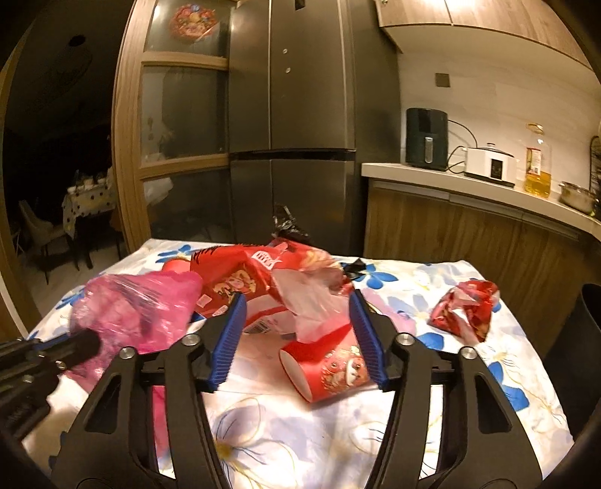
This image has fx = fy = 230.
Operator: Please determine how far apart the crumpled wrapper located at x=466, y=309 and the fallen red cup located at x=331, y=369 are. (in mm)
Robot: 184
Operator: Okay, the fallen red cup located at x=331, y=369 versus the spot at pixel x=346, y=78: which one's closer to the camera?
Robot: fallen red cup located at x=331, y=369
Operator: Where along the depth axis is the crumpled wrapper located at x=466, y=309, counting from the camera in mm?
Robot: 204
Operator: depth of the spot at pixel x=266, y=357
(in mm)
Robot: 200
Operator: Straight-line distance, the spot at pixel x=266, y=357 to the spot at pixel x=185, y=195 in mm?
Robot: 1145
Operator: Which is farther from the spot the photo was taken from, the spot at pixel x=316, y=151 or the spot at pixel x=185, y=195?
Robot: spot at pixel x=185, y=195
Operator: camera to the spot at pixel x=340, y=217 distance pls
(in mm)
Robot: 814
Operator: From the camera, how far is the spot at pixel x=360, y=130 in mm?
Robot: 760
